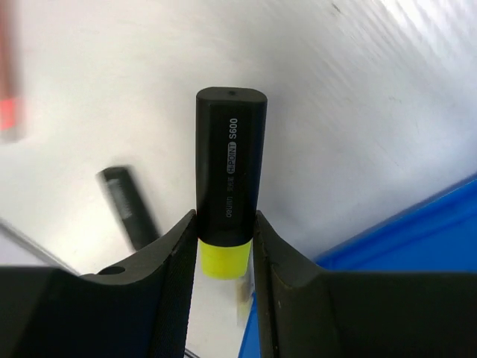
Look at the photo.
- Tell me the width of the yellow-ended highlighter in the real world. Use inches. Digits only.
= 1.1
- Tell me: the blue tray or the yellow-ended highlighter, which is nearer the camera?
= yellow-ended highlighter
- In the actual world, the yellow-ended highlighter at 231,115 is how far from the blue tray at 431,238 (inches)? Digits only.
= 5.2
